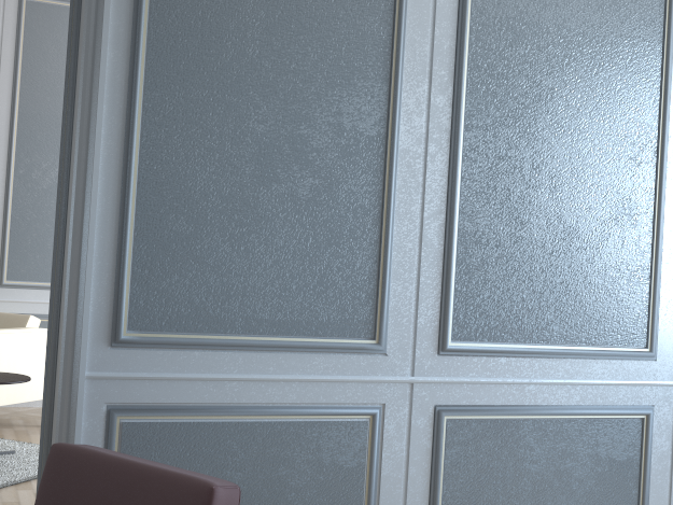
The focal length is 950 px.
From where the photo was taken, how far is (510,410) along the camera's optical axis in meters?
3.06

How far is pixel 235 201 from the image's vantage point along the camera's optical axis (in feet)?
8.95

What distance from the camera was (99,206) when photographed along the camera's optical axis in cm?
259

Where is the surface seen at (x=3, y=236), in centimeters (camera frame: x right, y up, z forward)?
(-206, 10, 594)

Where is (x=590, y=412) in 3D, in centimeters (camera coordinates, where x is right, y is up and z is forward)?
(85, -53, 317)

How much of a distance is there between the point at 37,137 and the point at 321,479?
155 inches

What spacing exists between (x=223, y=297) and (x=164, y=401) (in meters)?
0.33

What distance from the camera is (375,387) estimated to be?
2895mm

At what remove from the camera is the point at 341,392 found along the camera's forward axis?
285cm

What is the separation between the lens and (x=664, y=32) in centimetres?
329

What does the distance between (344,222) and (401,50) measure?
557 millimetres

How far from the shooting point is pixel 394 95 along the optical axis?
2898 mm

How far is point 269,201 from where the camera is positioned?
277 cm

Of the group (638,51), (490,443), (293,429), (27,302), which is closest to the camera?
(293,429)

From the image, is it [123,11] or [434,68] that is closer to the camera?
[123,11]

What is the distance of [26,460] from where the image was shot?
446cm

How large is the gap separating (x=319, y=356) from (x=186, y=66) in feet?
3.02

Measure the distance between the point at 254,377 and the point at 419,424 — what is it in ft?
1.84

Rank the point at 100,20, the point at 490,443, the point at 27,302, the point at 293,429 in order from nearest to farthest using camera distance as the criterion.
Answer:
the point at 100,20, the point at 293,429, the point at 490,443, the point at 27,302

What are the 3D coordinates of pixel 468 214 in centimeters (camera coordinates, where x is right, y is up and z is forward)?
(42, 12, 301)

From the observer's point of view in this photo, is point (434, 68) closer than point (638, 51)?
Yes

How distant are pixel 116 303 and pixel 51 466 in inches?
33.1

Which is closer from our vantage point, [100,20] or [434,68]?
[100,20]
